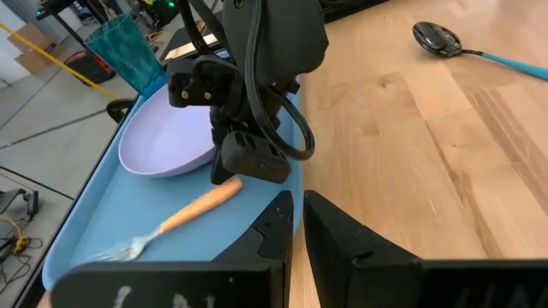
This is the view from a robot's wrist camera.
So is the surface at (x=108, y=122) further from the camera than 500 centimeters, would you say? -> Nope.
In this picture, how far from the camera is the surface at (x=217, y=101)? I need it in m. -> Approx. 0.250 meters.
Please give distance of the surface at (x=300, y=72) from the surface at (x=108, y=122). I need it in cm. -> Approx. 300.3 centimeters.
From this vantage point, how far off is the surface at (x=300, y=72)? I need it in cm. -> Approx. 17.4 centimeters.
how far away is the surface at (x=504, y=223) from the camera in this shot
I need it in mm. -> Approx. 210 millimeters.
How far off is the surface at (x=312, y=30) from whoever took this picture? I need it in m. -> Approx. 0.162 meters.
